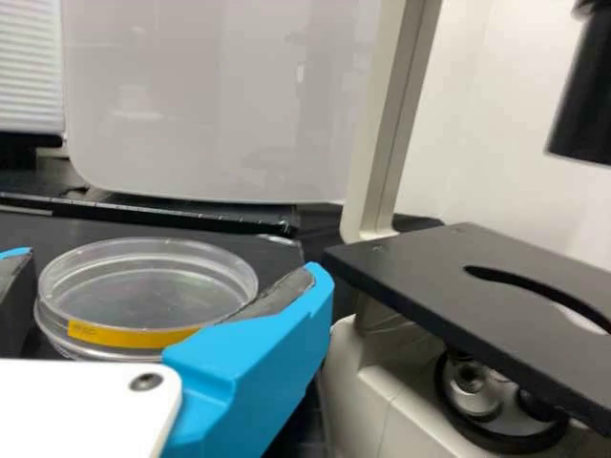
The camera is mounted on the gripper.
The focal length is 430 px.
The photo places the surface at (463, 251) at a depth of 0.280 meters.
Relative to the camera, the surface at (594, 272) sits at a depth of 0.273 meters.
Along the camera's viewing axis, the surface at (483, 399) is 0.226 meters out.
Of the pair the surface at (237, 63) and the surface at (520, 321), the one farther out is the surface at (237, 63).
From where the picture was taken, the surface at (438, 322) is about 0.195 meters away.
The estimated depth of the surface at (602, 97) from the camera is 0.196 meters.
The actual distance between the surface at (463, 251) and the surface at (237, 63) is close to 0.232 meters.
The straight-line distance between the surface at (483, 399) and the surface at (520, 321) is 0.053 meters.
